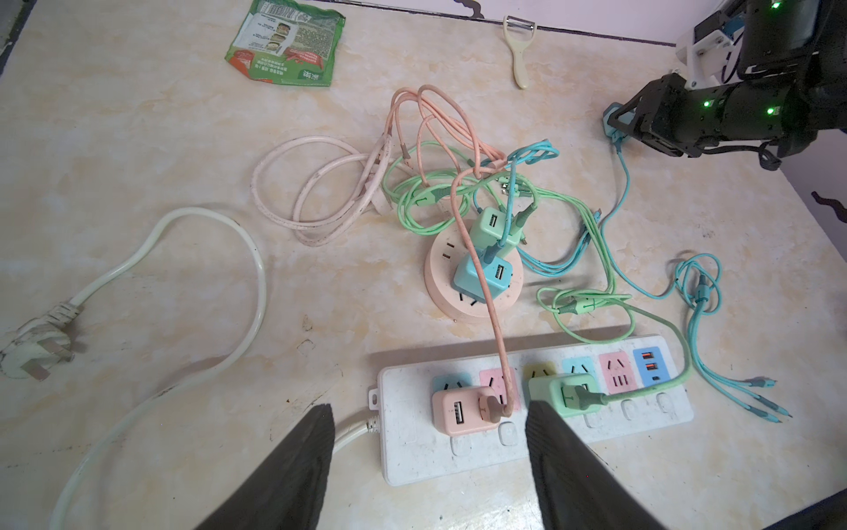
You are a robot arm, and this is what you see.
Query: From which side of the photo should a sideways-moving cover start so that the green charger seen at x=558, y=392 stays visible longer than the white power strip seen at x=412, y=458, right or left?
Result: left
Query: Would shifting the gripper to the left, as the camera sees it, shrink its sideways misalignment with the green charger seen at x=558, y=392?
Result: no
